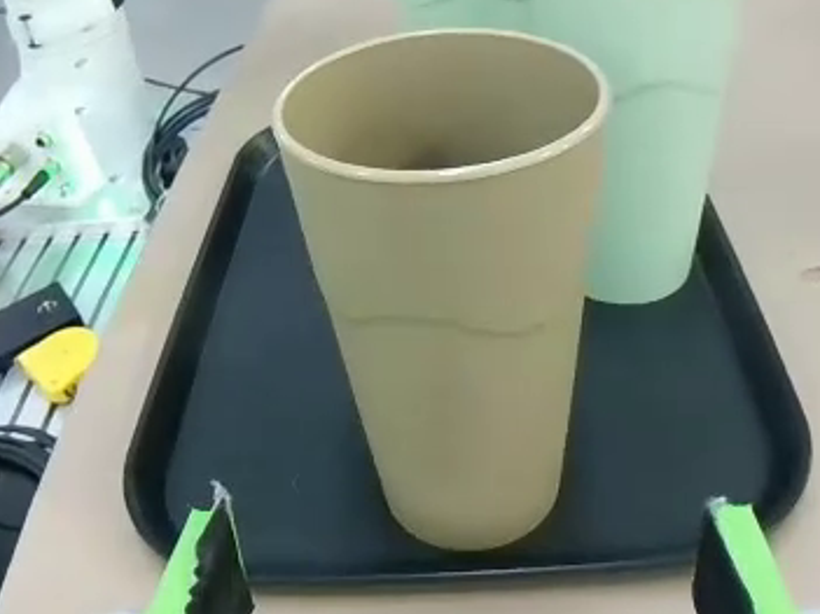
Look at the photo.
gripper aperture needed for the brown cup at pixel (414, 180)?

around 71mm

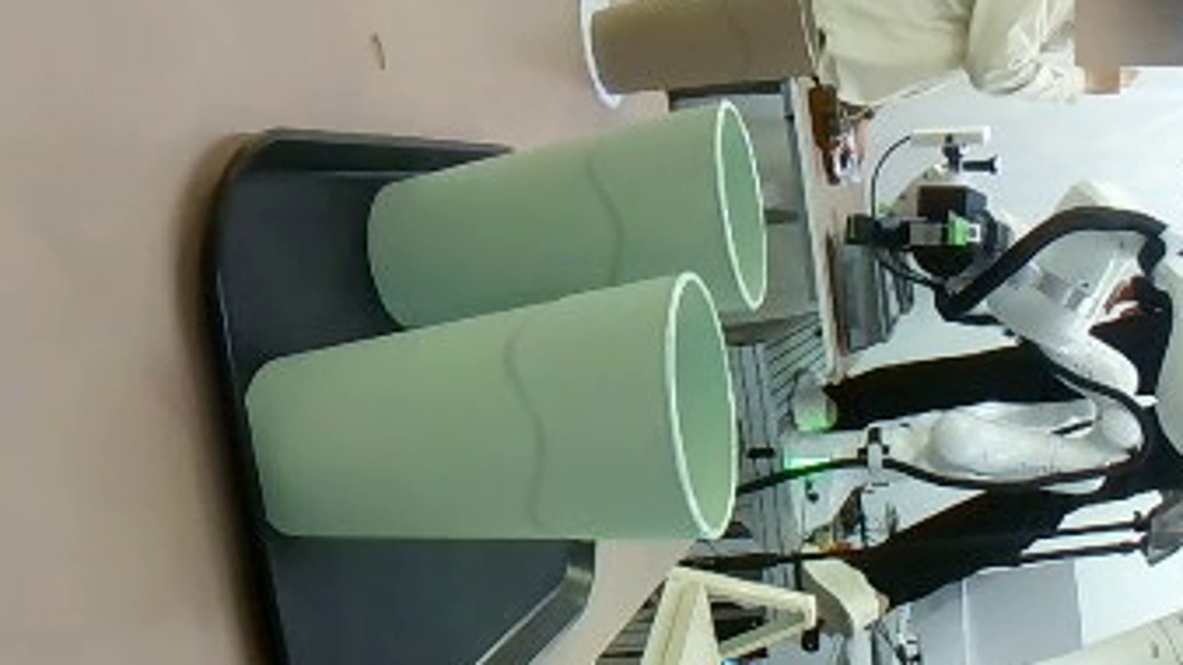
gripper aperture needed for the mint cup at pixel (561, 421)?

around 69mm

